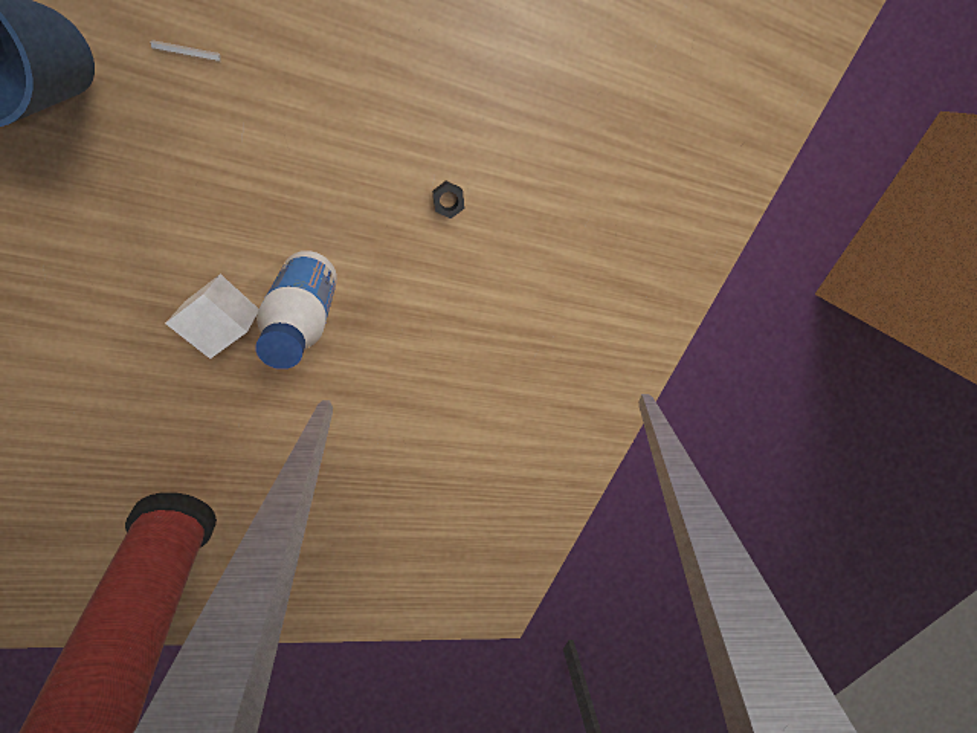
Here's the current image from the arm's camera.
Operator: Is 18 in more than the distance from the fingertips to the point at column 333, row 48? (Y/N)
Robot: Y
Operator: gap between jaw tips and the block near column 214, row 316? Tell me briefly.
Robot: 13.2 in.
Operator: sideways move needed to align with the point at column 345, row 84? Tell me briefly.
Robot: 4.0 in left, approximately.
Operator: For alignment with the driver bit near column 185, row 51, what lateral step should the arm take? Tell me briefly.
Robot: From here, 8.1 in left.
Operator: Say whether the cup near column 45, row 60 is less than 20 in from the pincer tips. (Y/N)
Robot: Y
